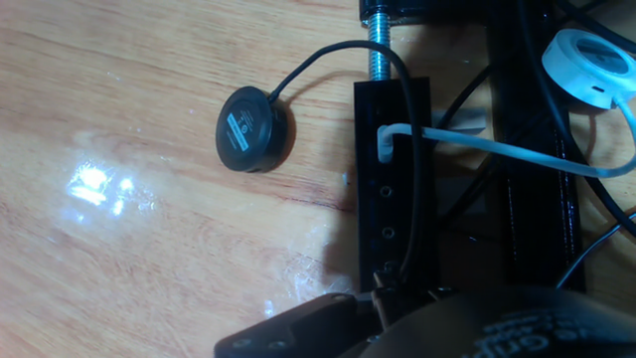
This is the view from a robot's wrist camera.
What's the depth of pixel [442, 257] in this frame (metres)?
0.307 metres
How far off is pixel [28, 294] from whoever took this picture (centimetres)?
35.2 centimetres
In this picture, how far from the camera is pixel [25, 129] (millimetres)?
374 millimetres
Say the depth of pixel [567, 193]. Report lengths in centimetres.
28.5 centimetres
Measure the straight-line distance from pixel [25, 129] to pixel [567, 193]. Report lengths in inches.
16.3 inches
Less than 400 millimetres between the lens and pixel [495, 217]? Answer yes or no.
yes
